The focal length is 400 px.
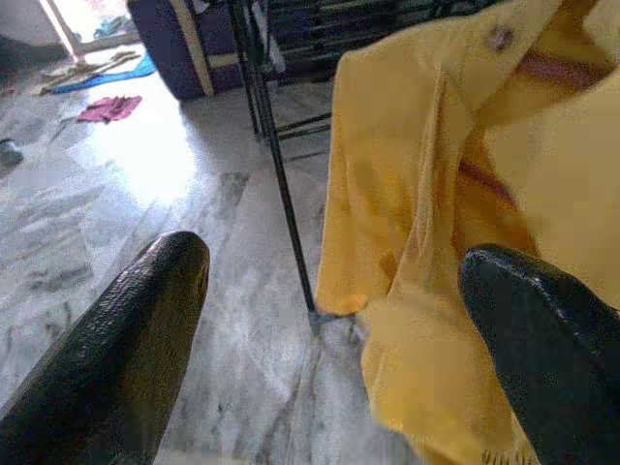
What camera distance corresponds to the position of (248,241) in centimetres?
109.5

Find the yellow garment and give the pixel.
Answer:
[435,194]

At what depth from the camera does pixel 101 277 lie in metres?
1.054

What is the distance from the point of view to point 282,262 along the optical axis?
103.4cm

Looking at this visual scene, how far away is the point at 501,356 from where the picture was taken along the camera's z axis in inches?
3.26

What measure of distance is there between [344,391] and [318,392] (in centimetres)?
5.3

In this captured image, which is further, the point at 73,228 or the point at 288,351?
the point at 73,228

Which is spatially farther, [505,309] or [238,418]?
[238,418]

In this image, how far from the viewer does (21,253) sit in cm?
114.9

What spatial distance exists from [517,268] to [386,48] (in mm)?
192

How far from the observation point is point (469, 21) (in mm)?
183

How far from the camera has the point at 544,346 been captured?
70 mm

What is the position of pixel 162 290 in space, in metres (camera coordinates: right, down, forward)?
(-0.028, 0.011, 0.073)

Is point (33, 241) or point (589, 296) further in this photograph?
point (33, 241)

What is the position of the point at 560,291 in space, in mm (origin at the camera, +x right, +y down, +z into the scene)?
(44, 10, 71)

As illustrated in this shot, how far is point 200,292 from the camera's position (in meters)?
0.095

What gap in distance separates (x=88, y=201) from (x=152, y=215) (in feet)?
0.861

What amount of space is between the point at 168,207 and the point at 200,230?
0.166 metres
